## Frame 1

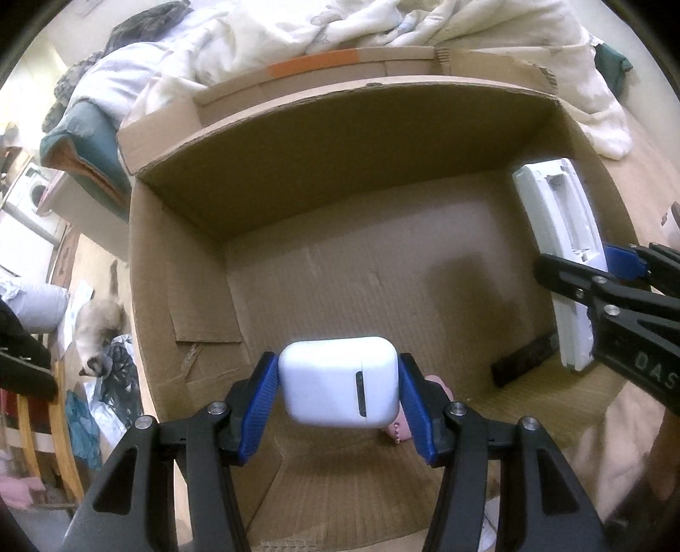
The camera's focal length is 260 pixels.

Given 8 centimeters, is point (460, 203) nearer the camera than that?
nope
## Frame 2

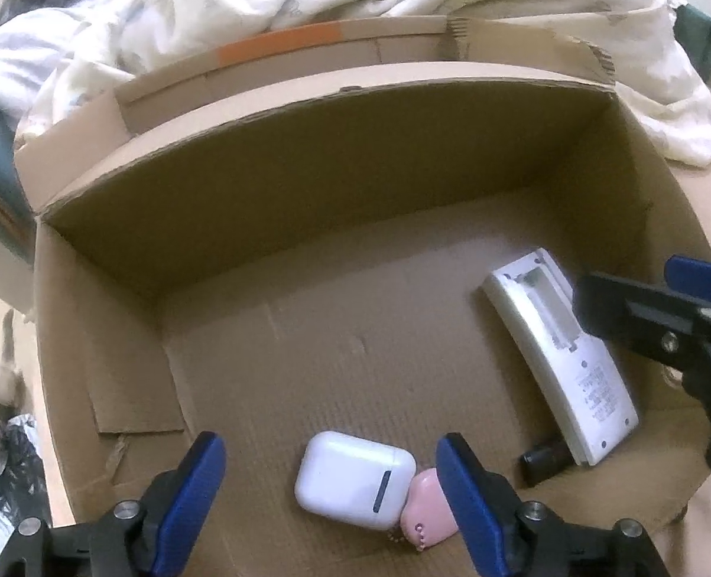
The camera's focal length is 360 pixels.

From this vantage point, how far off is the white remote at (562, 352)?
about 17.1 centimeters
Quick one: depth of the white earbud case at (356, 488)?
about 14.8 centimeters
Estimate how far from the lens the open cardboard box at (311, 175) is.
about 15.1 centimeters
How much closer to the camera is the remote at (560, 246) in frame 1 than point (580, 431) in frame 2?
5.6 centimeters
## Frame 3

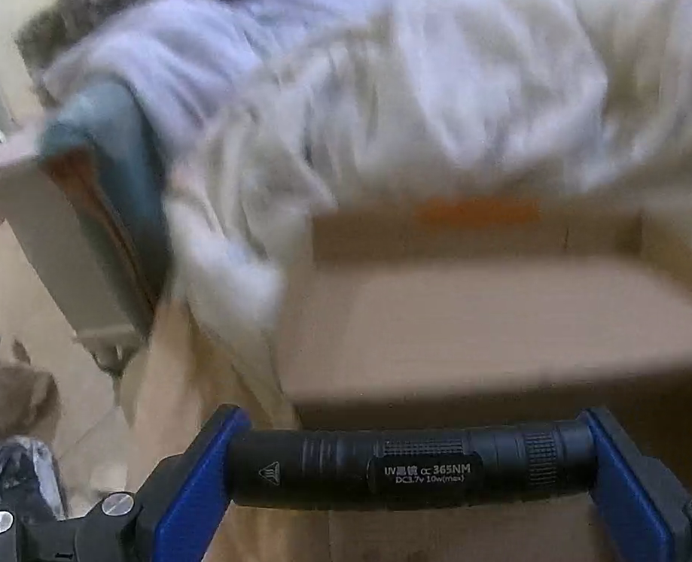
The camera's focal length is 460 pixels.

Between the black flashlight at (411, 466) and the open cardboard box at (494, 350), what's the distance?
about 15.7 centimeters
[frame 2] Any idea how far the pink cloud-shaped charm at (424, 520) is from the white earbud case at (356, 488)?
about 3.6 centimeters
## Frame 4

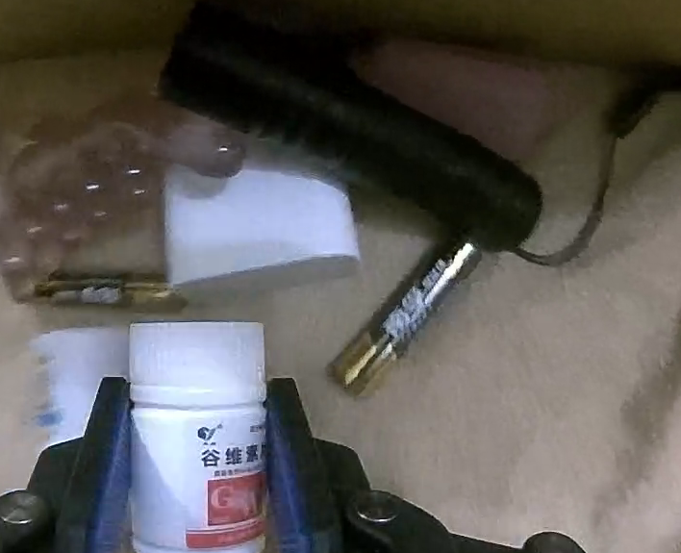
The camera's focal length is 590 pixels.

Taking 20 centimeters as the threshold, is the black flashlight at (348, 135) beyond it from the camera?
nope
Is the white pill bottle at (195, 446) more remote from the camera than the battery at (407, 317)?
nope
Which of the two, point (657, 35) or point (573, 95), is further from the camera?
point (573, 95)
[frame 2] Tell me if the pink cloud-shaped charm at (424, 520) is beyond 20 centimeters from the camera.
nope
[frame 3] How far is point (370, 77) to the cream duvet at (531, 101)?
about 15.5 centimeters
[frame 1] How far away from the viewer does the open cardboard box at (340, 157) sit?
about 14.1 centimeters
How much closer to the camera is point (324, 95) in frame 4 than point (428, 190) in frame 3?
25.5 centimeters
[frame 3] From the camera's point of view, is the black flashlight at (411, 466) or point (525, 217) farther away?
point (525, 217)
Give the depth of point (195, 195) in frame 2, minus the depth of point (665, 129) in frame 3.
-21.5 centimeters
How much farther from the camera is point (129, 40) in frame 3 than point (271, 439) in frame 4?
34.3 centimeters
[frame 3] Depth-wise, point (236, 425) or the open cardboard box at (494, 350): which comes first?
point (236, 425)
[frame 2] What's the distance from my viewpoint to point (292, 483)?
about 16.4 centimeters
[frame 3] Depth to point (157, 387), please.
about 40.0 centimeters
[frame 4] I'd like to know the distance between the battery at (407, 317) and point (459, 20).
about 6.6 centimeters
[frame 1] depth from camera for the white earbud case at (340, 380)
about 10.3 centimeters
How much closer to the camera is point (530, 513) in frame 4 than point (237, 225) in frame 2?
3.5 centimeters
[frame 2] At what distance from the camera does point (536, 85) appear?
about 13.2 centimeters
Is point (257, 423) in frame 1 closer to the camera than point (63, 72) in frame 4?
yep
